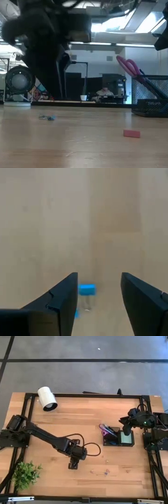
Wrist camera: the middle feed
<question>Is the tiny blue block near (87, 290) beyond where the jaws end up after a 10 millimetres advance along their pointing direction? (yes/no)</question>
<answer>Yes.</answer>
